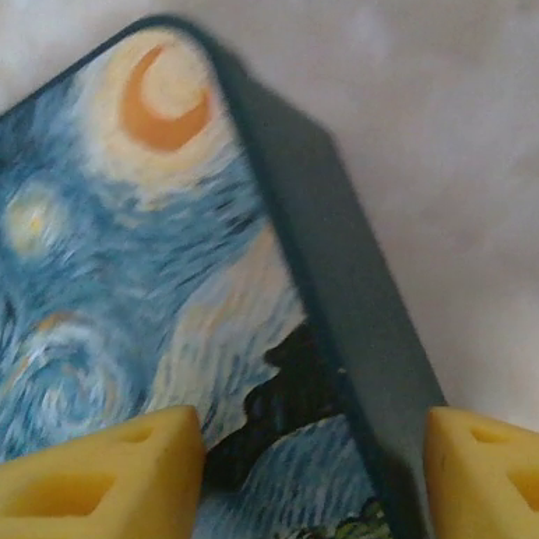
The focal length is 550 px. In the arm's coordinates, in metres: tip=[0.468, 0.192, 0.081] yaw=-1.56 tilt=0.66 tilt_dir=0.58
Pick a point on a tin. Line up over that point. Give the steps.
Tin: at (42, 264)
Spot straight below the gripper: (311, 435)
Gap right in the image: about -0.052 m
Gap up in the image: about 0.029 m
Image right, in the arm's axes = (cos(yaw), sin(yaw)) = (cos(-1.56), sin(-1.56)) = (0.011, -1.000)
Image up, in the arm's axes = (-sin(yaw), cos(yaw)) = (1.000, 0.011)
Move = gap right * image right + gap up * image up = -0.052 * (0.011, -1.000) + 0.029 * (1.000, 0.011) = (0.028, 0.052) m
New position = tip + move = (0.468, 0.192) + (0.028, 0.052) = (0.496, 0.244) m
Distance to move = sqrt(0.028^2 + 0.052^2) = 0.059 m
Lined up before moving (within 0.02 m)? 0.059 >= 0.02, so no
